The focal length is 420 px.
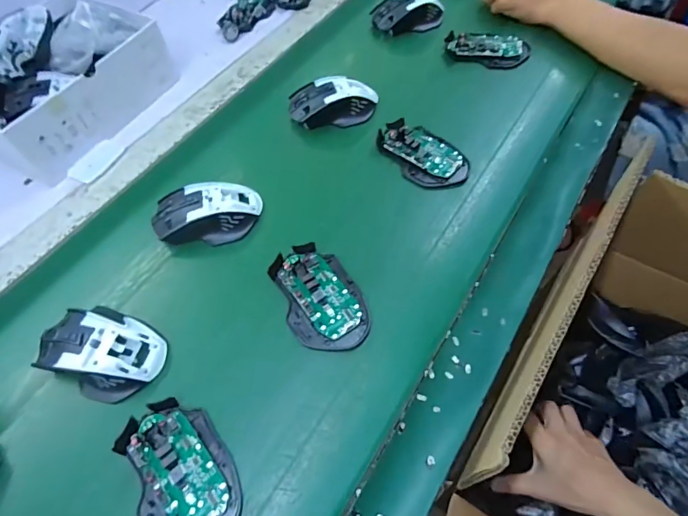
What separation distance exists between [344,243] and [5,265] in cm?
37.0

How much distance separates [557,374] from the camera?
0.575 metres

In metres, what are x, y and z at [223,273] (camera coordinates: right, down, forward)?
(-0.132, 0.017, 0.463)

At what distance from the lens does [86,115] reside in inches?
19.89

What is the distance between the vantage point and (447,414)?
1.152 feet

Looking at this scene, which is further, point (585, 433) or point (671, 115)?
point (671, 115)

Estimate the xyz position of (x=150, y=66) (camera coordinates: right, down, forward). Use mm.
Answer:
(-259, -256, 557)

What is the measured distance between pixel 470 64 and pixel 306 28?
0.262 m

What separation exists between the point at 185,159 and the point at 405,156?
0.269 m

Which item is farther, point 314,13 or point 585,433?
point 314,13

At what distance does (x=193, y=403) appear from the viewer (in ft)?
1.414

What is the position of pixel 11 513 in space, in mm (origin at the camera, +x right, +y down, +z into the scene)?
(-264, 203, 333)

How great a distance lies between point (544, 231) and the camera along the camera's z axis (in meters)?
0.428

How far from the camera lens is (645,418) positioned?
496mm

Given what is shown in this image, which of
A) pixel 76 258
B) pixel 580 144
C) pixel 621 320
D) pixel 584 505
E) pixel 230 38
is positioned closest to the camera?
pixel 584 505

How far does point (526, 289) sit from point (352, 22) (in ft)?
1.643

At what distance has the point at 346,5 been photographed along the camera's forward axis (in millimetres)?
691

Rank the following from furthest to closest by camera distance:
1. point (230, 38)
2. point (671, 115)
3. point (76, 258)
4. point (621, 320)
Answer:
point (671, 115) → point (230, 38) → point (621, 320) → point (76, 258)

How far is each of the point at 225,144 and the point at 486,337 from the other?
14.80 inches

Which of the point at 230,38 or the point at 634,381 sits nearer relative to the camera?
the point at 634,381

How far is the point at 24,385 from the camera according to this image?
377 mm

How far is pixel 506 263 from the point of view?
0.421 metres

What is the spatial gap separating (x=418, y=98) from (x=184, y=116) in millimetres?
317
